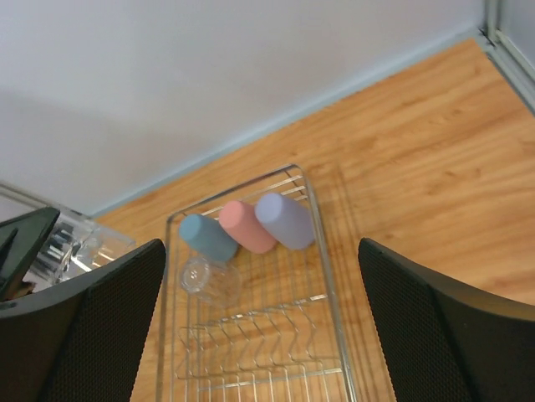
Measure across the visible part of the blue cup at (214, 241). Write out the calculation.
Physical size: about 12.0 cm
Edge pixels: (182, 220), (233, 254)
Size in pixels = sqrt((233 - 182)^2 + (254 - 220)^2) = 61 px
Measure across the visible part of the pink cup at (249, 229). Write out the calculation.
Physical size: about 11.6 cm
Edge pixels: (225, 205), (269, 249)
Size in pixels = sqrt((269 - 225)^2 + (249 - 205)^2) = 62 px
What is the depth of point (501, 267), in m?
0.439
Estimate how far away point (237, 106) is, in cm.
73.8
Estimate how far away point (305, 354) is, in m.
0.522
